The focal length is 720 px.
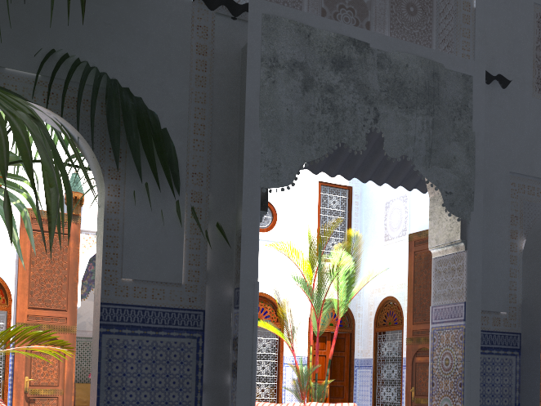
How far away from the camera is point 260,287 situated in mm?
8264

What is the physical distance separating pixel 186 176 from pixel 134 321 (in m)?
0.67

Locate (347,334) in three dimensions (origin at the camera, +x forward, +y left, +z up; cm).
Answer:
(864, -94, -159)

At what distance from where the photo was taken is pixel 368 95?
3361 millimetres

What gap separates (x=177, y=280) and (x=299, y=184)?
5.72 m

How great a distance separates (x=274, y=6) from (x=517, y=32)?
166cm

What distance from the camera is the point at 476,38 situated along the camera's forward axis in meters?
4.07

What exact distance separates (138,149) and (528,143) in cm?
223

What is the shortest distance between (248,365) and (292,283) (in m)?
5.60

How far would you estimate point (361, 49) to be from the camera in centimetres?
339

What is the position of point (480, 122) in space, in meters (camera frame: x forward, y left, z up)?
(3.60, -1.03, 0.39)

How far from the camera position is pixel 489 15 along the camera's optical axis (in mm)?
4138

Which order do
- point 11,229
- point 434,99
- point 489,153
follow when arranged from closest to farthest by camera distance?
1. point 11,229
2. point 434,99
3. point 489,153

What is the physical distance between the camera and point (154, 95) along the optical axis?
3.25 metres

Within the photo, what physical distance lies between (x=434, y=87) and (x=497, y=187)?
2.52 ft

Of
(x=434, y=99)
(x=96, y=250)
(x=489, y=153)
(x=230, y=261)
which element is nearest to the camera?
(x=96, y=250)

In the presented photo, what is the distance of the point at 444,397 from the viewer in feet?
11.1

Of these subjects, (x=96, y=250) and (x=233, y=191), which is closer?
(x=96, y=250)

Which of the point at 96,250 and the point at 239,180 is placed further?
the point at 239,180

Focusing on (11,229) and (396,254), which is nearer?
(11,229)

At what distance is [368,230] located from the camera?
885cm

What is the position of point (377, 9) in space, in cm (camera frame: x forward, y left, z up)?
(384, -54, 95)

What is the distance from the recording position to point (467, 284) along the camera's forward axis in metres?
3.39
